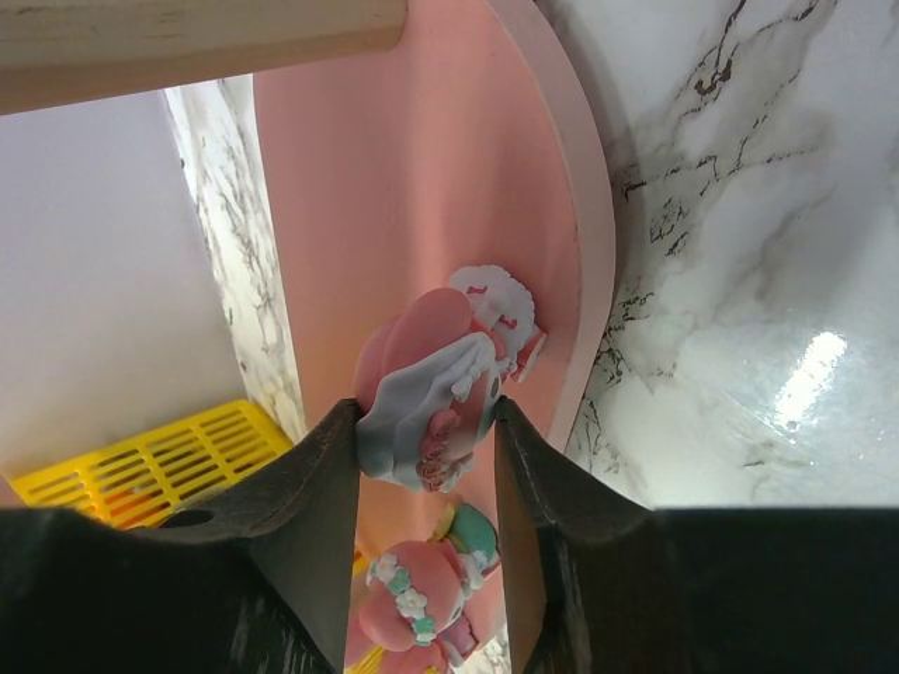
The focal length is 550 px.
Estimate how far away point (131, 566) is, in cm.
4.3
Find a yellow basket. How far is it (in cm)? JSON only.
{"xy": [148, 476], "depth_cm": 49.0}
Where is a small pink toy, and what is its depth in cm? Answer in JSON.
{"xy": [436, 368], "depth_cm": 13.0}
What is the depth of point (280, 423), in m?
0.557
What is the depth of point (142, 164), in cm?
42.4
